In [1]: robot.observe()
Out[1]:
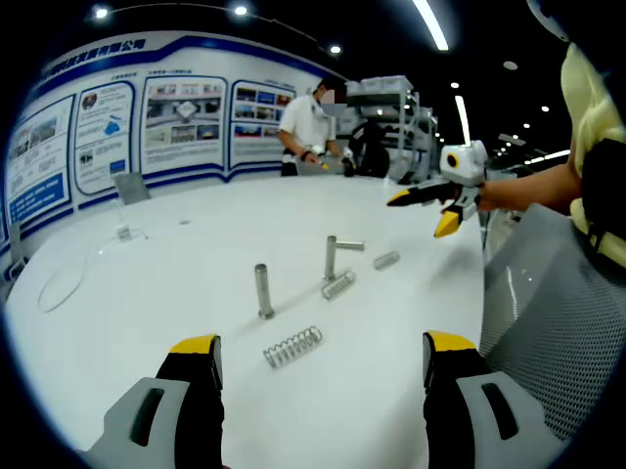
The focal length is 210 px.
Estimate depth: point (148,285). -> 0.210 metres
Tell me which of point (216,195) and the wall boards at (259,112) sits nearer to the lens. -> point (216,195)
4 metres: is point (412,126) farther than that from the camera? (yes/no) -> no
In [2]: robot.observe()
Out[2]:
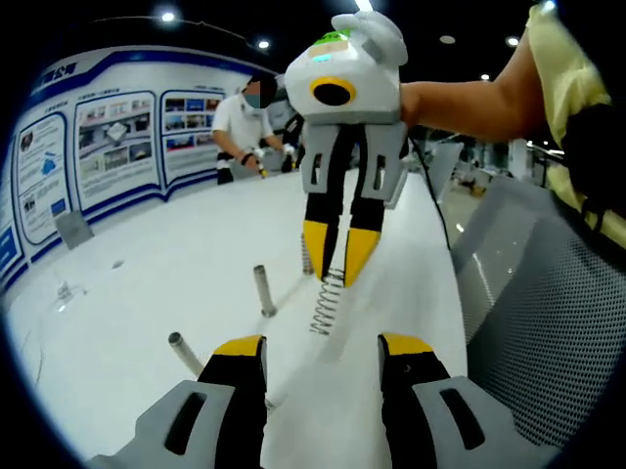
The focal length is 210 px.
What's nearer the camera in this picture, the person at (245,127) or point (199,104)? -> the person at (245,127)
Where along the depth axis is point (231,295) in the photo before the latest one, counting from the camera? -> 0.222 metres
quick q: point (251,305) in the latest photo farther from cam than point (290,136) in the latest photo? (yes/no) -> no
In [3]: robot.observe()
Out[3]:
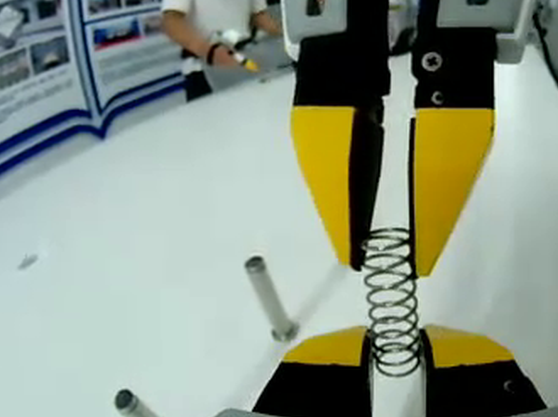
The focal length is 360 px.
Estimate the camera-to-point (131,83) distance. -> 2.172 metres
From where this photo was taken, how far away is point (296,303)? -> 0.241 metres
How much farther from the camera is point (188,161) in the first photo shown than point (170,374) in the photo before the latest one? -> 1.581 metres
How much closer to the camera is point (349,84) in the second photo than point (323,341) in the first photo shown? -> 0.081 metres
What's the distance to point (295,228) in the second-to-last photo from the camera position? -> 0.436 metres
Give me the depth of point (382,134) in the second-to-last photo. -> 0.133 metres
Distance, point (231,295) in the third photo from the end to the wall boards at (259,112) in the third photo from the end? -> 2.527 metres
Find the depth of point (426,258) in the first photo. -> 0.333 metres
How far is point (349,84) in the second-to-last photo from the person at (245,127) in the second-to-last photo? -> 1.371 metres
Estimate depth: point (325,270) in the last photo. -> 0.263 metres
